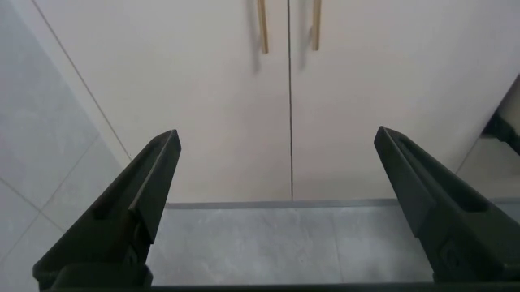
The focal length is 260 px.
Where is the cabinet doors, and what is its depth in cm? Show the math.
Location: (366, 96)
Opposite edges: (292, 100), (500, 100)
Span in the image = 500 - 292 = 208 px
Actual span: about 40.5 cm
Depth = focal length * actual span / span in the image = 260 * 40.5 / 208 = 50.6 cm
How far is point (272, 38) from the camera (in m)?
0.446
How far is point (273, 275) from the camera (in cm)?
76.2
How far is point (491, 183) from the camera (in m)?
0.687
